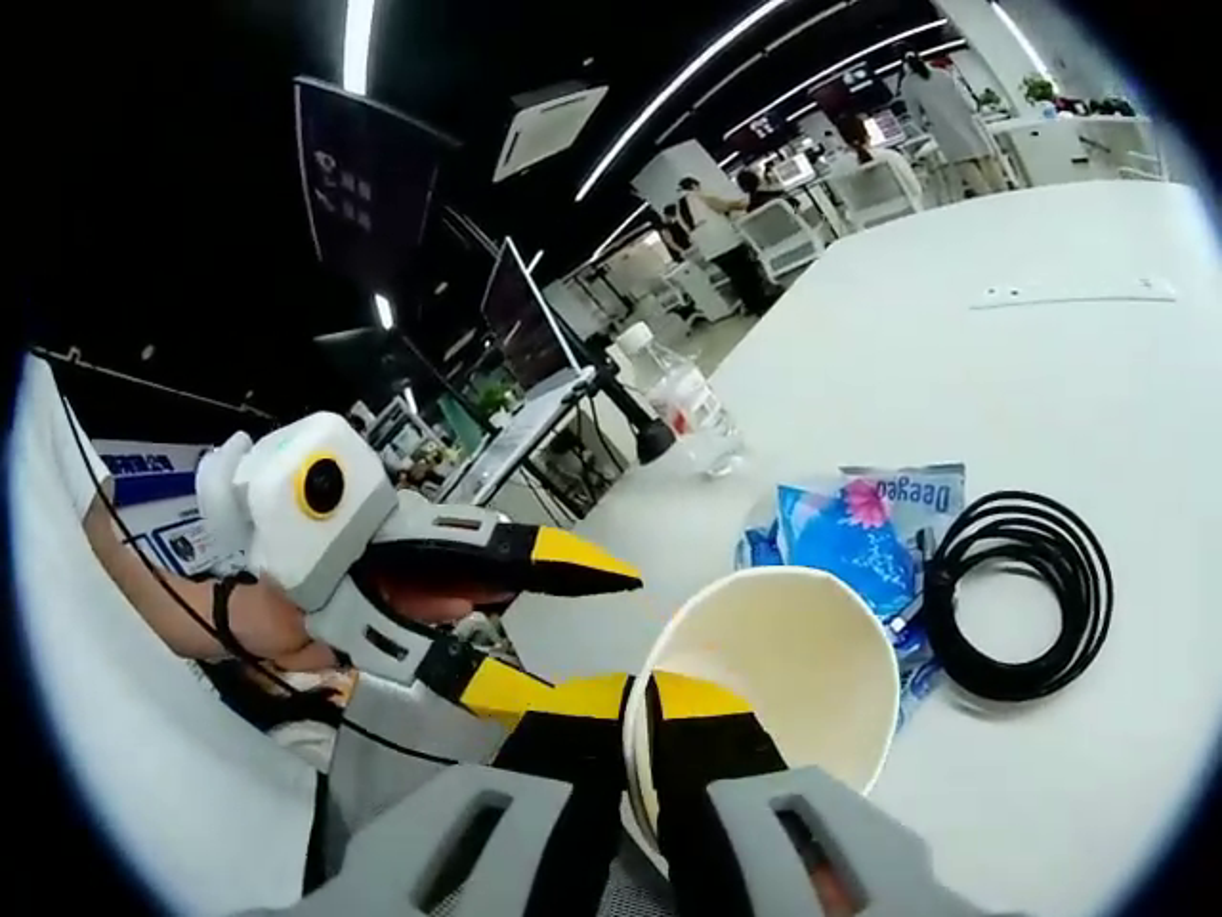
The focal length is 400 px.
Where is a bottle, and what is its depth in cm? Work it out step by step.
Pixel: (676, 390)
Edge pixels: (633, 325), (731, 471)
Size in pixels = √((731 - 633)² + (471 - 325)²) = 176 px
Actual size ≈ 17.8 cm
Distance from the camera = focal length × actual size / size in pixels = 400 × 17.8 / 176 = 40.5 cm
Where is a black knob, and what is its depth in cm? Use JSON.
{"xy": [325, 478], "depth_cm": 12.6}
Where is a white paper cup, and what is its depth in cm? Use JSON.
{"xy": [787, 639], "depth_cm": 10.7}
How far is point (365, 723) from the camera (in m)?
0.107
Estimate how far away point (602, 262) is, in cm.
476.8
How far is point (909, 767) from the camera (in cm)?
11.6
